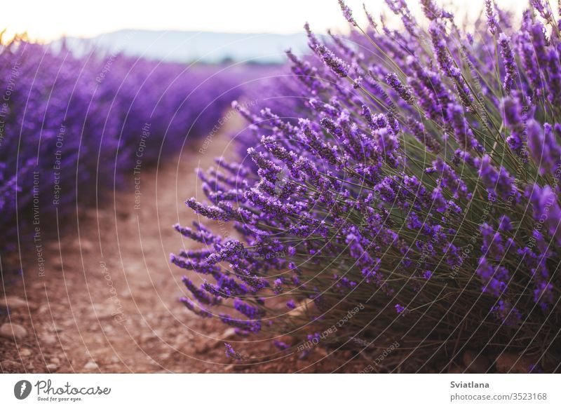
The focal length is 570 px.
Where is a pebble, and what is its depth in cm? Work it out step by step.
Position in the image: (513, 364)
Edges: (496, 362), (531, 364)
Size in the image = √((531 - 496)² + (364 - 362)²) = 35 px
Real size ≈ 6.0 cm
Distance from the camera = focal length × real size / size in the image = 570 × 6.0 / 35 = 97.7 cm
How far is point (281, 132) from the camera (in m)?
1.157
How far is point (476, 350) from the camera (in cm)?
105.1
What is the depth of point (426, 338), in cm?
107.7
